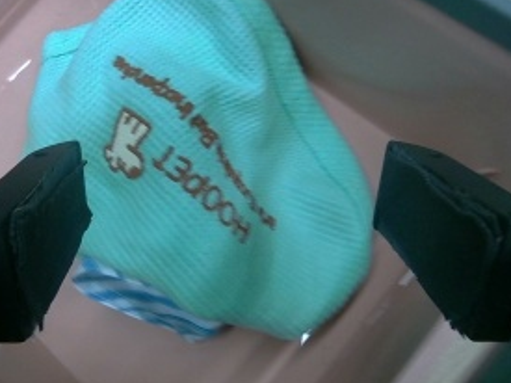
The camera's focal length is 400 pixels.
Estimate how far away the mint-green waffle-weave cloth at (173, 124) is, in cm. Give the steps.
Real span ≈ 14.8 cm
Opposite edges: (108, 8), (293, 337)
Span in the image = √((293 - 108)² + (337 - 8)²) = 377 px
Depth = focal length · real span / span in the image = 400 · 14.8 / 377 = 15.7 cm
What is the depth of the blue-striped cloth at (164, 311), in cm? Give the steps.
Real span ≈ 6.1 cm
Opposite edges: (77, 272), (214, 334)
Span in the image = √((214 - 77)² + (334 - 272)²) = 150 px
Depth = focal length · real span / span in the image = 400 · 6.1 / 150 = 16.3 cm
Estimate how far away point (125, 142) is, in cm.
14.8
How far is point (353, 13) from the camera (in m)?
0.139
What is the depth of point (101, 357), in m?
0.181
